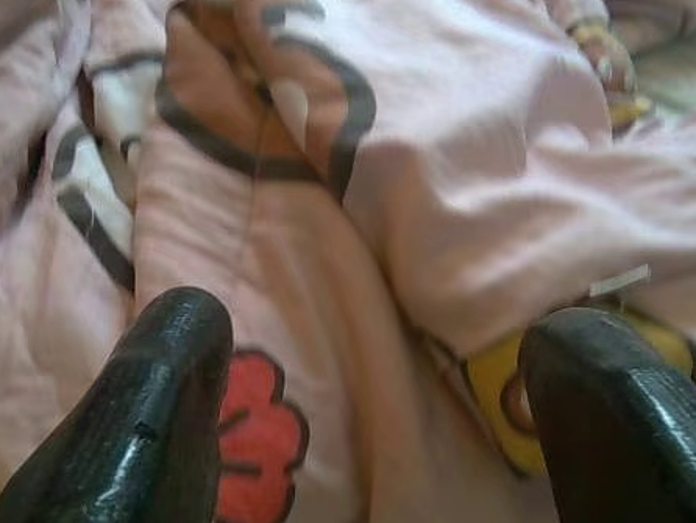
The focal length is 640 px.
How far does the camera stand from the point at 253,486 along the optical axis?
0.18m

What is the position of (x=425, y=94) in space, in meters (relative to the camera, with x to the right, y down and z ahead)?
(0.028, -0.060, 0.234)

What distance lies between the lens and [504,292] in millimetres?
184

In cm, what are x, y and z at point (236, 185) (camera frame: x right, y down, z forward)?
(-4.1, -2.8, 23.1)

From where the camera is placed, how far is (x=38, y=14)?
29.0 centimetres

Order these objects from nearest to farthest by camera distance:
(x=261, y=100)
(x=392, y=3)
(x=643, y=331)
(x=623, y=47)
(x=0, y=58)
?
(x=643, y=331) < (x=261, y=100) < (x=0, y=58) < (x=392, y=3) < (x=623, y=47)

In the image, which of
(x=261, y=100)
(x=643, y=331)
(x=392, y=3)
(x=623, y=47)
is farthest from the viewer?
(x=623, y=47)

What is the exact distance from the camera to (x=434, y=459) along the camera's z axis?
0.627 ft

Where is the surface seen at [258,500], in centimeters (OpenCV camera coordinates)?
(-2.6, 6.9, 17.6)

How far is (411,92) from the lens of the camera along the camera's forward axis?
0.23 meters

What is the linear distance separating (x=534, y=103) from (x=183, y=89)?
141 millimetres

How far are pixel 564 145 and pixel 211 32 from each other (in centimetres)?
15.3

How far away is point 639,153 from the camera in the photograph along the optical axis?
0.23 meters

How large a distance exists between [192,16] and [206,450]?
0.804 ft

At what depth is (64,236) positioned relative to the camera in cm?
22.2

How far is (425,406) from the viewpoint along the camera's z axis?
0.636ft

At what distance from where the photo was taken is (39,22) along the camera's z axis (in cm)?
29.0

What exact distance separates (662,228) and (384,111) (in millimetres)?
98

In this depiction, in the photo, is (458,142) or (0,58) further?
(0,58)

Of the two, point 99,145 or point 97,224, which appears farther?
point 99,145

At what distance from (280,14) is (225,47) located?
27mm

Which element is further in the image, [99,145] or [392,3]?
[392,3]
